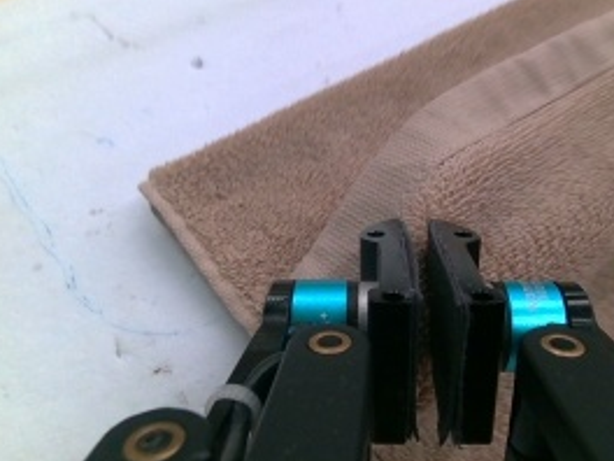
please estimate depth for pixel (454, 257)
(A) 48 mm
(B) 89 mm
(B)
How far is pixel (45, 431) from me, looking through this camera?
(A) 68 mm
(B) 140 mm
(B)
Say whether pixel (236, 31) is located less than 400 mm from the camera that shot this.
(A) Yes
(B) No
(A)
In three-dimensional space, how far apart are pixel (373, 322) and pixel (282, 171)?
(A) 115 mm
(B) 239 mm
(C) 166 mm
(A)
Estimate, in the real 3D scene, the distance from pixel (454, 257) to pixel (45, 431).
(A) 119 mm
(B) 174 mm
(A)
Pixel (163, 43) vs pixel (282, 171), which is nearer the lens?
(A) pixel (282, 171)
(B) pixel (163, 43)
(A)
